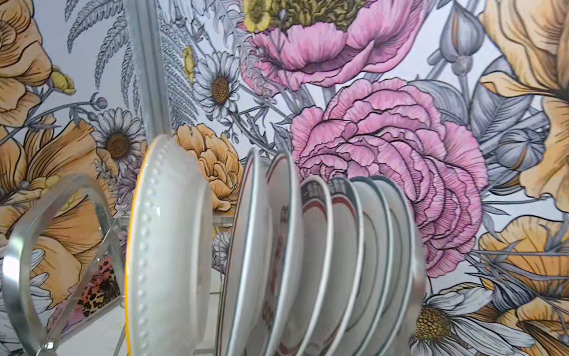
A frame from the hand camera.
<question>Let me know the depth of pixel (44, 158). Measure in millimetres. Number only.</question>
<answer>565</answer>
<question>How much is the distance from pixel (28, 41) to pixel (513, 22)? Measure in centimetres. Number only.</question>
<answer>65.9</answer>
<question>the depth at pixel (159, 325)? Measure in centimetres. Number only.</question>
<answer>19.6</answer>
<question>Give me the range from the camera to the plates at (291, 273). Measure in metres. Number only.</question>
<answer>0.207</answer>
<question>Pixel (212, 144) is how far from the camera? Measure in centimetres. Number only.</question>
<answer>68.4</answer>
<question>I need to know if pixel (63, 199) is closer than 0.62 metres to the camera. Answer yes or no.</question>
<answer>yes</answer>
